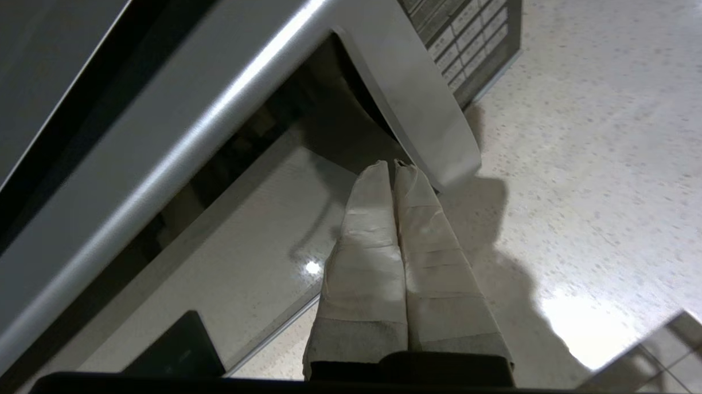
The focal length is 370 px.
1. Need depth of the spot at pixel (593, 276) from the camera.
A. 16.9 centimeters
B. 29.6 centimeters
B. 29.6 centimeters
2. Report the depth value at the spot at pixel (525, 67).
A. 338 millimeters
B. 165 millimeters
A. 338 millimeters
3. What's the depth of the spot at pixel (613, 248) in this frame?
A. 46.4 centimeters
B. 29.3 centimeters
B. 29.3 centimeters
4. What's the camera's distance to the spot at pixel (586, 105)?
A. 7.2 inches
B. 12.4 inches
B. 12.4 inches
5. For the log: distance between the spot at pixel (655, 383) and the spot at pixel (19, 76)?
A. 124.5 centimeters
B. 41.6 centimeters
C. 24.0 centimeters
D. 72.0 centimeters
B. 41.6 centimeters
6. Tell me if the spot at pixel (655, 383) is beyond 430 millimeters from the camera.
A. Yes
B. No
B. No
